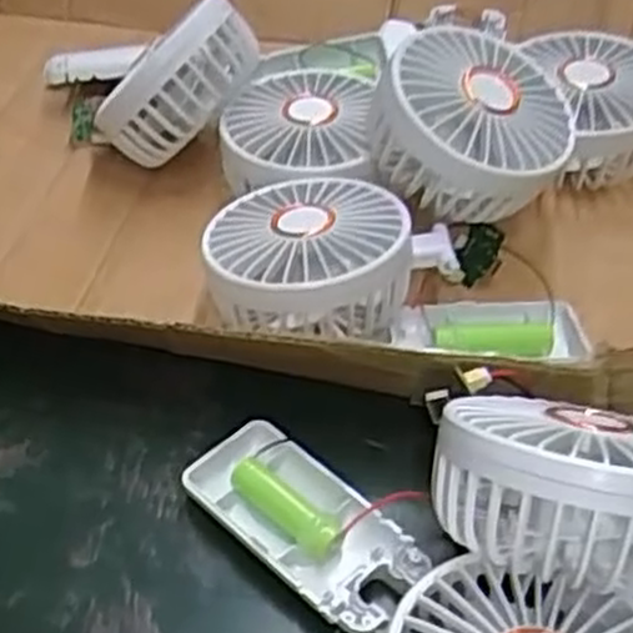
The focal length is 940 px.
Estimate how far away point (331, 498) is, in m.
0.344
